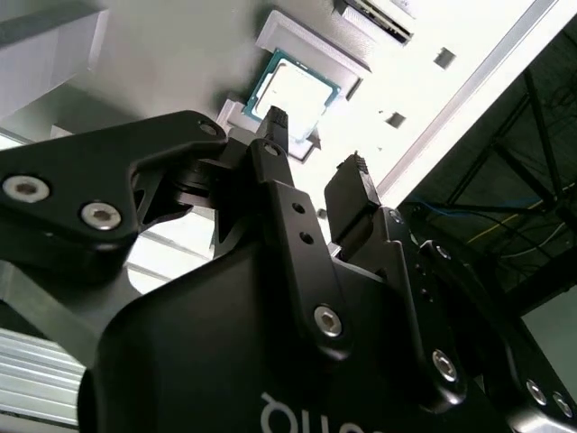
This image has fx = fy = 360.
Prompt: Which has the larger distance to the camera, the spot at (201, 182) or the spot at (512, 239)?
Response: the spot at (512, 239)

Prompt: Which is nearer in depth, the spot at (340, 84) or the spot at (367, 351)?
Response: the spot at (367, 351)

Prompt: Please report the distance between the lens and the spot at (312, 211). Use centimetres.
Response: 9.9 centimetres

